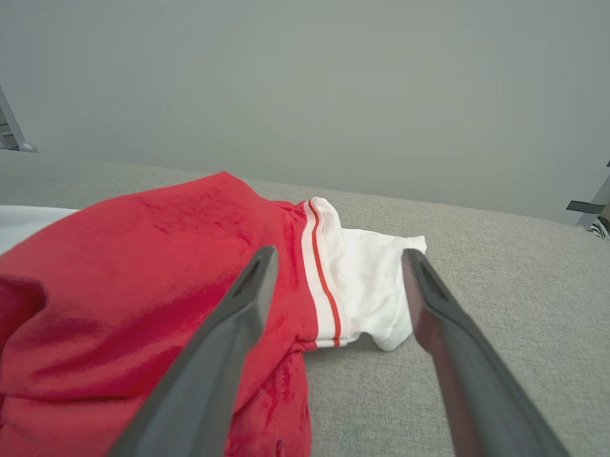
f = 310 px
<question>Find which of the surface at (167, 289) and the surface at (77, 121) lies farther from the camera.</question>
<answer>The surface at (77, 121).</answer>
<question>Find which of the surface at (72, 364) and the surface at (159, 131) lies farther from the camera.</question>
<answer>The surface at (159, 131).</answer>
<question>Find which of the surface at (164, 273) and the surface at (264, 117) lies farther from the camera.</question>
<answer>The surface at (264, 117).</answer>
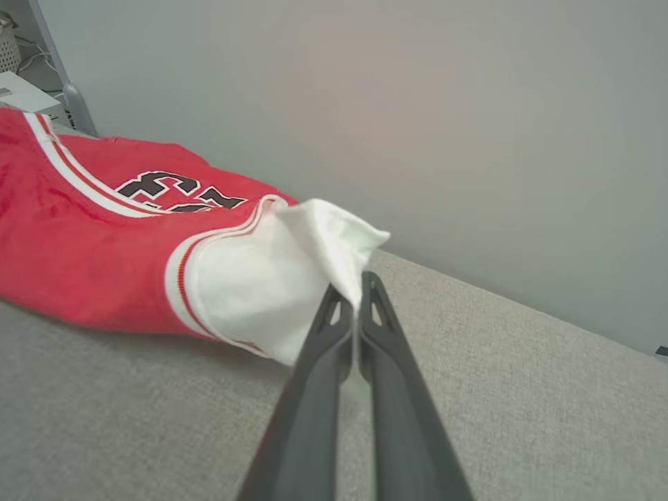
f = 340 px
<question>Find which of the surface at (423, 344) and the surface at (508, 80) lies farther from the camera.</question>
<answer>The surface at (508, 80).</answer>
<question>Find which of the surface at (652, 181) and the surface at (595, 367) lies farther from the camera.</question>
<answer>The surface at (652, 181).</answer>
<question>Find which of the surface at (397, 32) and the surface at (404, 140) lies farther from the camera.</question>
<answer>The surface at (404, 140).</answer>
